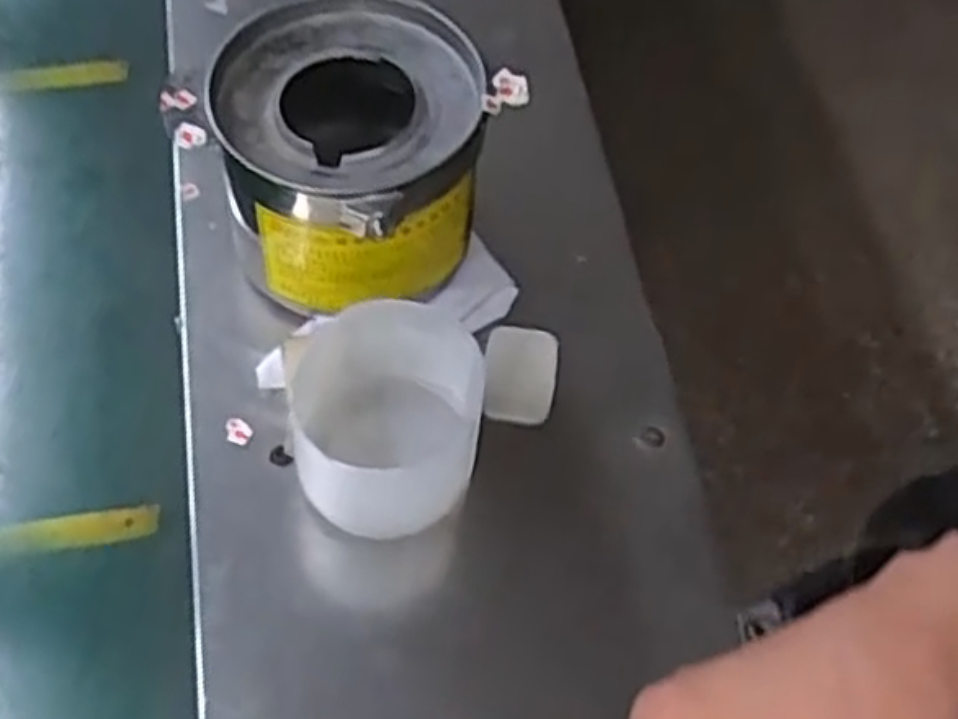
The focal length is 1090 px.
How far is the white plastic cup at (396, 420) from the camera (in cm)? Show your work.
Edges: (382, 300), (382, 541)
Physical size ≈ 12.0 cm
Size in pixels = 541 - 300 = 241 px
Depth = focal length · physical size / size in pixels = 1090 · 12.0 / 241 = 54.3 cm
